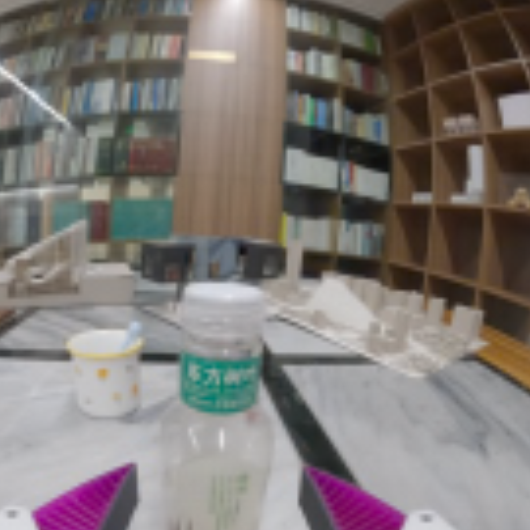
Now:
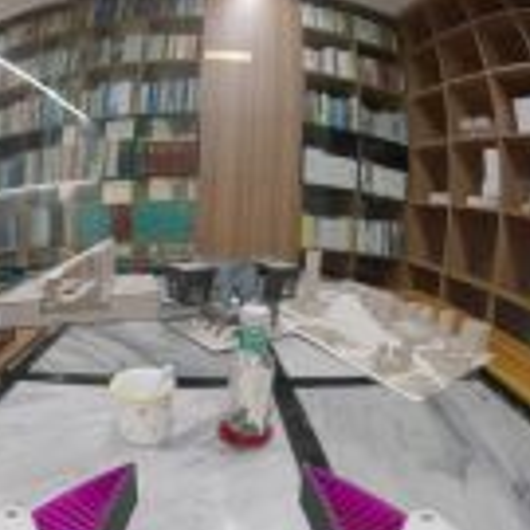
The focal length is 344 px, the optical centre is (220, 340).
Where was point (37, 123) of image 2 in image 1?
[18, 120]
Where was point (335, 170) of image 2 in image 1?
[316, 170]
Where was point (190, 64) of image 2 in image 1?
[174, 64]
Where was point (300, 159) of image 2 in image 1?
[281, 158]
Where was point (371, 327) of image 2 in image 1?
[359, 311]
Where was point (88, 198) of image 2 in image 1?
[66, 195]
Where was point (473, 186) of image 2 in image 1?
[456, 184]
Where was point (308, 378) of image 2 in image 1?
[296, 356]
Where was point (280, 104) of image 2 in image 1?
[262, 103]
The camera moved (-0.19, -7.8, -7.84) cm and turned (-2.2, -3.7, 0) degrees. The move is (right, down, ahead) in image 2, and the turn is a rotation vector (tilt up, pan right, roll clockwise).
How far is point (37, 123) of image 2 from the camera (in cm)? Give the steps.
Match in image 1: (18, 120)
Lens distortion: too large to triangulate
Depth by eye ≈ 198.7 cm
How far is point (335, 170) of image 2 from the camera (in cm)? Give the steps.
Match in image 1: (316, 170)
Lens distortion: too large to triangulate
Depth by eye ≈ 222.7 cm
